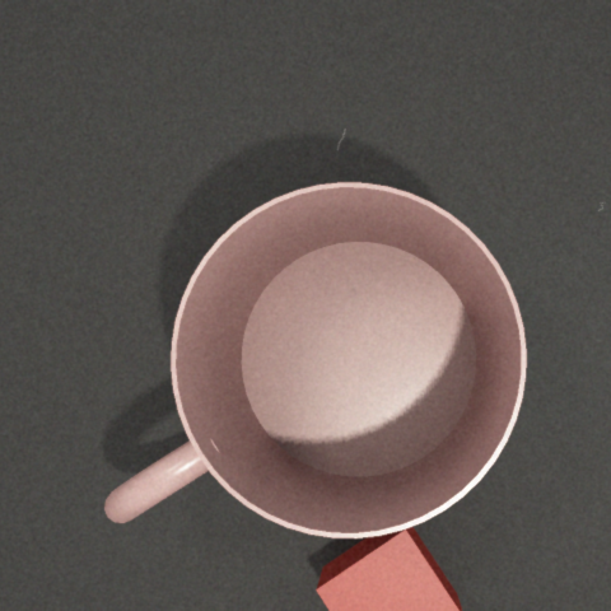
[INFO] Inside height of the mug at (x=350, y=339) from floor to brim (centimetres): 9.6 cm
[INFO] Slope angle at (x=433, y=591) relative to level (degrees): 0 degrees
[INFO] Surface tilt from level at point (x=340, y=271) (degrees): 0 degrees
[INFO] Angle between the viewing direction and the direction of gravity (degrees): 6 degrees
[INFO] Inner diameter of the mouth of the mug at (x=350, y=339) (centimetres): 9.1 cm
